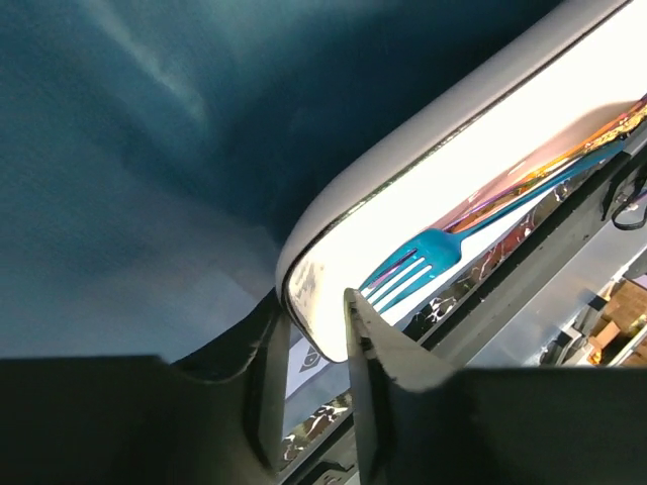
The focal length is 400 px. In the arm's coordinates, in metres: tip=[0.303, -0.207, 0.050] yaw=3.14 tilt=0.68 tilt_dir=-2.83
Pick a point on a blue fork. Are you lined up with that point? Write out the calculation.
Blue fork: at (411, 272)
Where the gripper would land if lowered vertically: (319, 297)
Offset right in the picture: about 0.051 m
Offset up in the picture: about -0.014 m (measured parallel to the ground, though from here the point appears above the landing spot)
Picture right, in the arm's axes = (cos(yaw), sin(yaw)) = (cos(3.14), sin(3.14)) = (-1.000, 0.002)
Picture up, in the arm's axes = (-sin(yaw), cos(yaw)) = (-0.002, -1.000)
Move = offset right * picture right + offset up * picture up = 0.051 * (-1.000, 0.002) + (-0.014) * (-0.002, -1.000) = (-0.051, 0.014) m
New position = tip + move = (0.303, -0.207) + (-0.051, 0.014) = (0.252, -0.193) m
Distance to move = sqrt((-0.051)^2 + 0.014^2) = 0.053 m
Lined up (within 0.02 m)? 0.053 >= 0.02, so no
